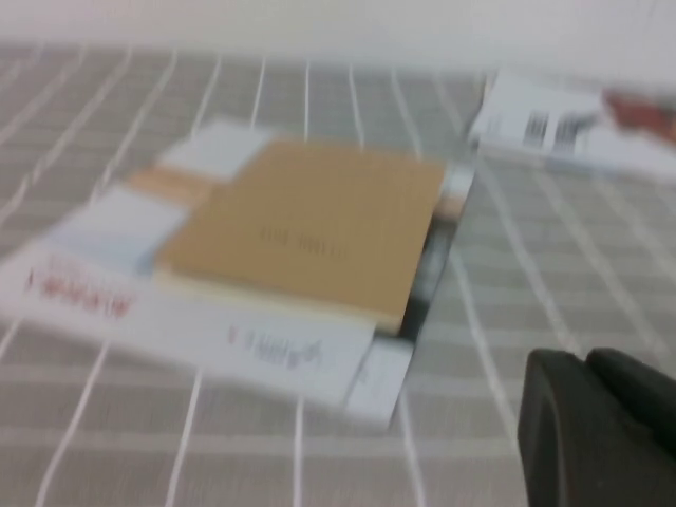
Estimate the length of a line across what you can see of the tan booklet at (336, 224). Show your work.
True size ≈ 14.4 cm
Edges: (212, 193), (423, 247)
Size in pixels = √((423 − 212)² + (247 − 193)²) = 218 px
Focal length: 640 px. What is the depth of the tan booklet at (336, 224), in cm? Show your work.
Distance from the camera = focal length × true size / size in pixels = 640 × 14.4 / 218 = 42.3 cm
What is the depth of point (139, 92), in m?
0.602
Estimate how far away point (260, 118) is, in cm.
57.5
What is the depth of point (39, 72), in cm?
62.8
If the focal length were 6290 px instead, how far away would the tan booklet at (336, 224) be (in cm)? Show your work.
Distance from the camera = focal length × true size / size in pixels = 6290 × 14.4 / 218 = 415.5 cm
